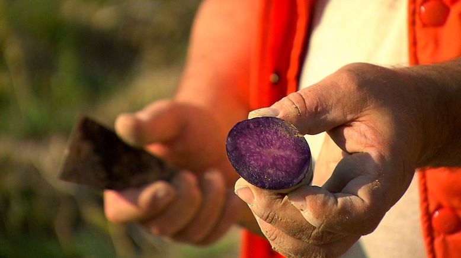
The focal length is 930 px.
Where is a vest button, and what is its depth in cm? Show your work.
Location: (445, 221)
Endpoints: (432, 216), (460, 227)
Span in the image = sqrt((460 - 432)^2 + (227 - 216)^2) = 30 px
Actual span: about 1.9 cm
Depth = focal length * actual span / span in the image = 930 * 1.9 / 30 = 58.9 cm
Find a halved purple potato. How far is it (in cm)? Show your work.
Location: (269, 153)
Endpoints: (229, 134), (311, 173)
Span in the image = sqrt((311 - 229)^2 + (173 - 134)^2) = 91 px
Actual span: about 4.6 cm
Depth = focal length * actual span / span in the image = 930 * 4.6 / 91 = 47.0 cm
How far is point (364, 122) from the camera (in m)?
0.49
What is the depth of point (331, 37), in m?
0.67
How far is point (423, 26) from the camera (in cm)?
59.4
